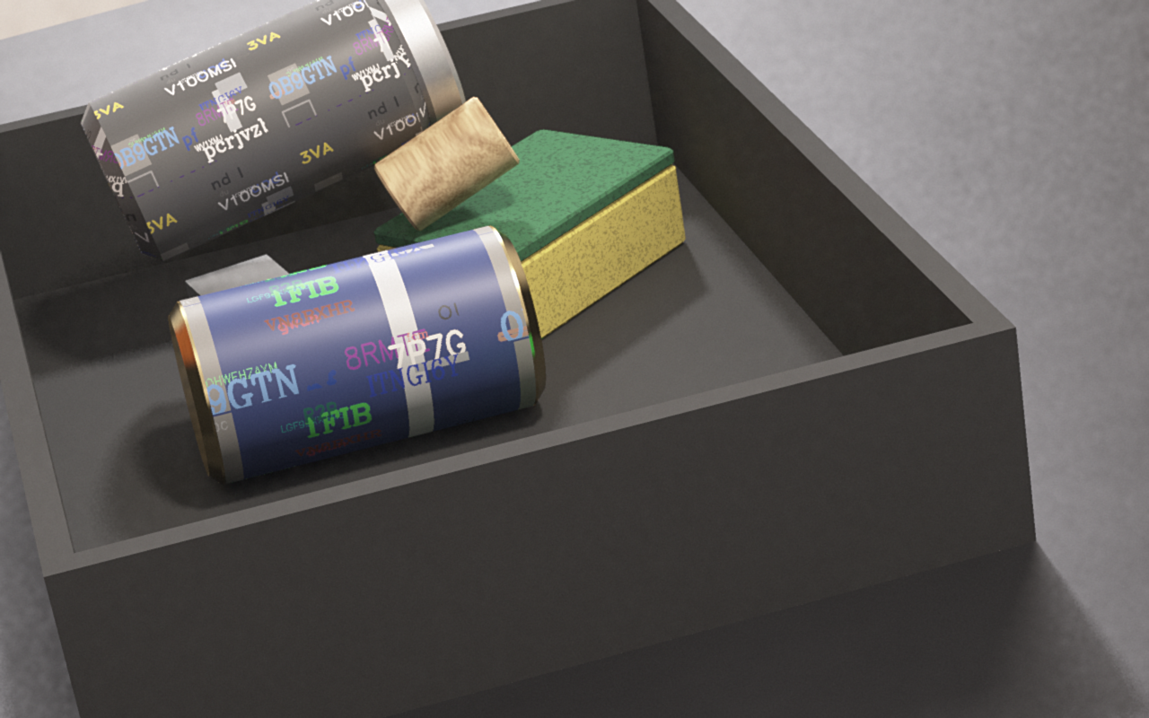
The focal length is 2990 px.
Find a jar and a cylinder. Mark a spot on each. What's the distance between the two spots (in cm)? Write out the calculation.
Jar: pixel (269, 118), depth ≈ 110.3 cm
Cylinder: pixel (446, 164), depth ≈ 111.2 cm
Gap across the image ≈ 6.7 cm
Depth gap = 111.2 − 110.3 = 0.9 cm
Straight-line distance = √(gap across the image² + depth gap²) = √(6.7² + 0.9²) = 6.8 cm
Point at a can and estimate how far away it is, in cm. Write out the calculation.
Position in the image: (358, 354)
Edges: (185, 396), (534, 309)
Size in the image = √((534 − 185)² + (396 − 309)²) = 360 px
True size ≈ 12.4 cm
Depth = focal length × true size ÷ size in the image = 2990 × 12.4 ÷ 360 = 103.0 cm
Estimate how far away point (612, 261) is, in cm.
114.8
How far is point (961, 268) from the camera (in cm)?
113.2
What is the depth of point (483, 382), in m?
1.038
